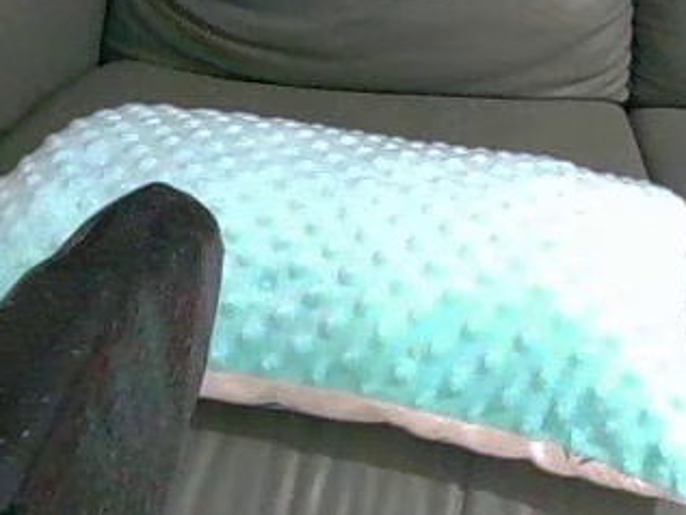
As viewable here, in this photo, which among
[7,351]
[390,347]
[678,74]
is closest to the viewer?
[7,351]

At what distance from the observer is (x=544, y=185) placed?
523mm

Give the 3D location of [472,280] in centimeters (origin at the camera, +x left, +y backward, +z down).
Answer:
(-6.8, -45.4, 1.2)

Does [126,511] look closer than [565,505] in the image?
Yes

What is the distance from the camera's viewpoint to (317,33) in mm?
817

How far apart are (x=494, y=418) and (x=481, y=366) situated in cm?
2.8

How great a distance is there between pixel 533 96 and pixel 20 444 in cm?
81.6

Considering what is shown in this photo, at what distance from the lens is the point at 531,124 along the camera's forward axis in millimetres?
796

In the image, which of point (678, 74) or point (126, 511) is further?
point (678, 74)

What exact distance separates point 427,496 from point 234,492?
0.102 meters

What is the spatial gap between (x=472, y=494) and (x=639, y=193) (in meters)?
0.217

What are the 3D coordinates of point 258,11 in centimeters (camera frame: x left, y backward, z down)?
(7.8, -81.8, -23.0)

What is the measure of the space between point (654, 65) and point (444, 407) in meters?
0.535

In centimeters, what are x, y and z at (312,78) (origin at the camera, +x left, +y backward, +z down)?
(2.7, -83.5, -17.1)

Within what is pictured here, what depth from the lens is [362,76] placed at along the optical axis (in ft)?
2.721

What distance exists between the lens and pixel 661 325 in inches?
18.14

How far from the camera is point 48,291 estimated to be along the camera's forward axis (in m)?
0.078

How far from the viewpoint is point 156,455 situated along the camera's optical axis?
0.084 metres

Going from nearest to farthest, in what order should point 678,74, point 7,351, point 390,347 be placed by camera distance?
1. point 7,351
2. point 390,347
3. point 678,74

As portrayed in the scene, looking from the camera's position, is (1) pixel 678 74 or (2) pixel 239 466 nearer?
(2) pixel 239 466

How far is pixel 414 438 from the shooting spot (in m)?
0.487

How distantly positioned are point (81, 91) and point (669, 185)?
0.538 m

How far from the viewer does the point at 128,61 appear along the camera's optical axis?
881 millimetres
